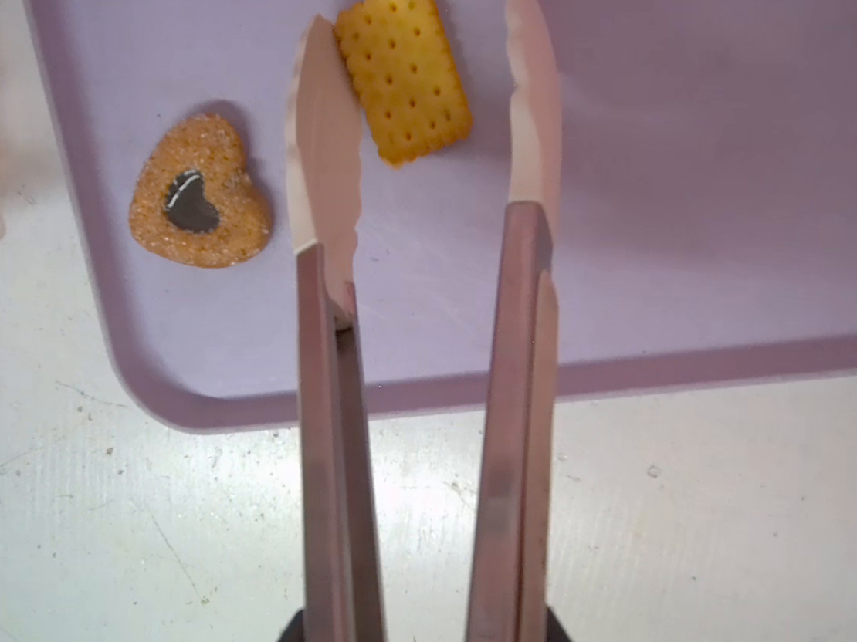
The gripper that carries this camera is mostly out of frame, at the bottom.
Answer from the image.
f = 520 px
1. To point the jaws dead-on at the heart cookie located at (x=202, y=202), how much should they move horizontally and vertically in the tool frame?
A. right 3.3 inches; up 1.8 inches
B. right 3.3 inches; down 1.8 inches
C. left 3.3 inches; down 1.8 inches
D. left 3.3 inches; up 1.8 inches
D.
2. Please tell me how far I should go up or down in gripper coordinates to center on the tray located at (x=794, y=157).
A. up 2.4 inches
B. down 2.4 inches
A.
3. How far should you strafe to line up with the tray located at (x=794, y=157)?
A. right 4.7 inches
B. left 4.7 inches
A.
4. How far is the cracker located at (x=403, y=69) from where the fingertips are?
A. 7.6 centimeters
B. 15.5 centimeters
B.
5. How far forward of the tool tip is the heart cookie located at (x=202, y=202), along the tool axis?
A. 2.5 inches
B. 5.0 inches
B.
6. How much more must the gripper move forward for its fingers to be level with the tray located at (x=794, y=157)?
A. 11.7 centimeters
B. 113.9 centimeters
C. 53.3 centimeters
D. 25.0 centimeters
A.
